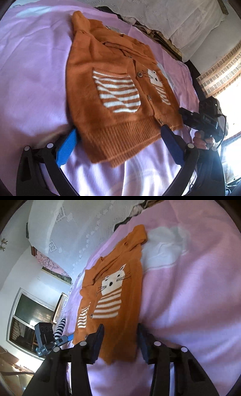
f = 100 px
Looking through the camera, the point at <85, 128> is about 9 cm away.
Looking through the camera, the orange knit cardigan near <115, 93> is about 14 cm away.
Looking through the camera, the point at <56, 141> is about 7 cm away.
Looking through the camera, the point at <90, 157> is about 8 cm away.
Looking through the camera, the point at <172, 126> is about 19 cm away.
Looking through the camera, the point at <63, 128> is about 8 cm away.
In this image, the depth of the point at <51, 89> is roughly 9 cm.
